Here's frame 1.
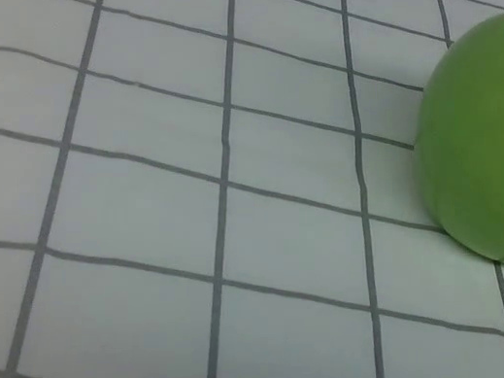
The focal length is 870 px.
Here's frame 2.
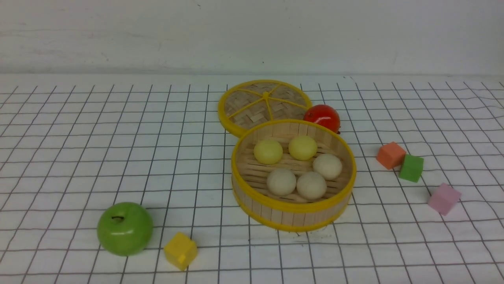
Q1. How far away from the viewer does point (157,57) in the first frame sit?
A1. 0.316 m

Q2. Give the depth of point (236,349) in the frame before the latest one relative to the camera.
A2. 0.237 m

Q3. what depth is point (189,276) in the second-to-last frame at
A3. 0.250 m

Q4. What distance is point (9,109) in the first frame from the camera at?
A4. 0.279 m

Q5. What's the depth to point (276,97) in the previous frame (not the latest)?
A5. 0.318 m

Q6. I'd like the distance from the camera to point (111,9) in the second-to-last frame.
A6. 0.328 m

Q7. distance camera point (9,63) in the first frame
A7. 0.293 m

